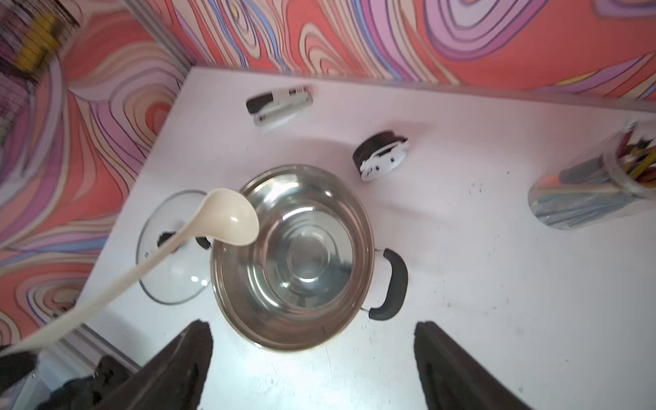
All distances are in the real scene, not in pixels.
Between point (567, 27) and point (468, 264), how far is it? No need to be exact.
376 millimeters
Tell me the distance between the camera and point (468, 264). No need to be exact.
384 millimeters
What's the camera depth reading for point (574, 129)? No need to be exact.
399 millimeters
